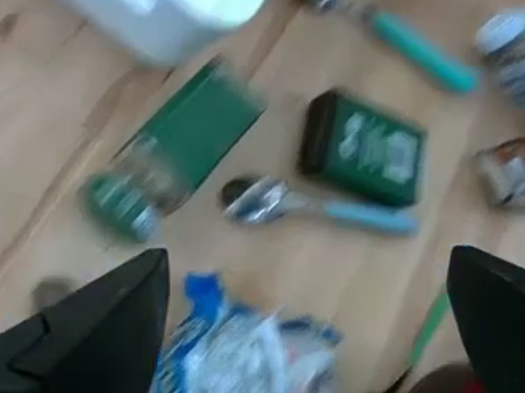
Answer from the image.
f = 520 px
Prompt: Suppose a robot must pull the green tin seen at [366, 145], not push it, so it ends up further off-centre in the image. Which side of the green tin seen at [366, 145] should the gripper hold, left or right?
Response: Right

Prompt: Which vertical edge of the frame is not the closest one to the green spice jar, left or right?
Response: Right

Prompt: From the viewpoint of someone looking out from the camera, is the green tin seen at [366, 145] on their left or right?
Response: Right

